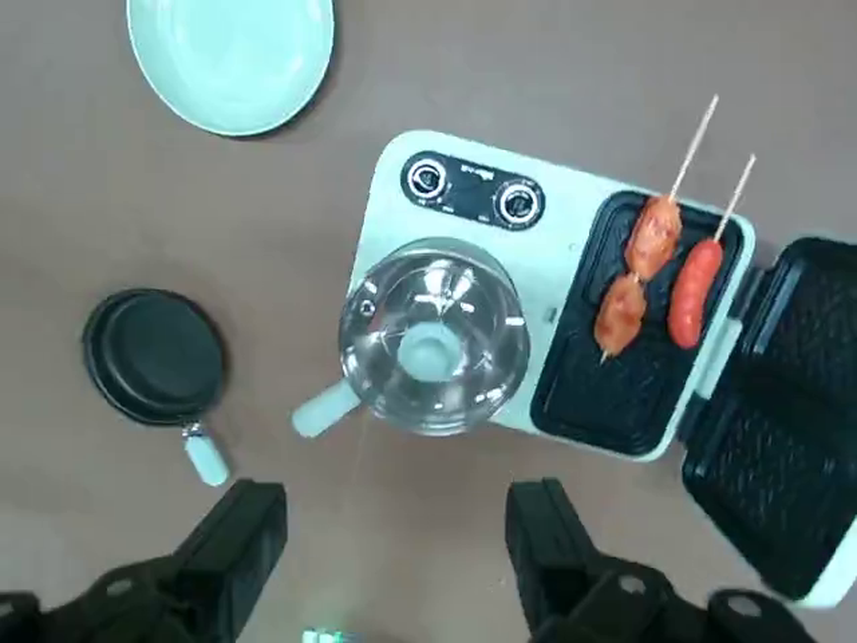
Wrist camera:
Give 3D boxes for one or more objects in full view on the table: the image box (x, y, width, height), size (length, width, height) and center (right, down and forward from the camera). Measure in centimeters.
- small black frying pan: [83, 289, 146, 197], [22.1, 16.6, 2.7], [-31.5, 7.3, 60.3] cm

